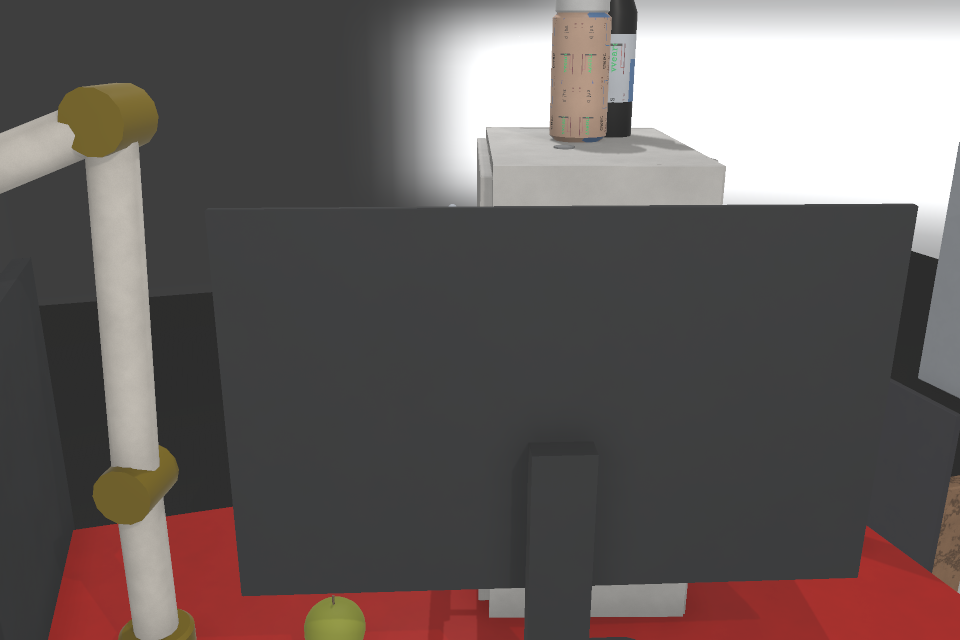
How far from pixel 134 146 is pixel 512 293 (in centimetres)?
33.8

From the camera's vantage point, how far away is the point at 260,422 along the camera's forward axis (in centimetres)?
72.1

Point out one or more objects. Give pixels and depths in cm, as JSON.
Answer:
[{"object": "jar", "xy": [580, 70], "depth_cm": 94.5}]

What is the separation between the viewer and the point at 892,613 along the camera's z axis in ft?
3.177

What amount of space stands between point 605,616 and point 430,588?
269 mm

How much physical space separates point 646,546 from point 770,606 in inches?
11.48

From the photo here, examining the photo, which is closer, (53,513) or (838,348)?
(838,348)

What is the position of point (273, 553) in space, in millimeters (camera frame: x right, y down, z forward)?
(-179, 203, 761)

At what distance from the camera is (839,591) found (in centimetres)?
100.6

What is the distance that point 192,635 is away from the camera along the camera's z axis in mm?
887

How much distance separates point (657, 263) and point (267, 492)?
1.234 feet

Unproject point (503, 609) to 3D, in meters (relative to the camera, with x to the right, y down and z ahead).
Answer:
(0.026, 0.316, 0.955)

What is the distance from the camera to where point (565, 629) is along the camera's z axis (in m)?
0.771

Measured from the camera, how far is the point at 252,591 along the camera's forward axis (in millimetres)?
772

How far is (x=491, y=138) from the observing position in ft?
3.311

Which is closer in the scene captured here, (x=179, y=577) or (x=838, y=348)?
(x=838, y=348)

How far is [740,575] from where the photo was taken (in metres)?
0.795

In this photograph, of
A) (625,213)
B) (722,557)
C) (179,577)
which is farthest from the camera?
(179,577)
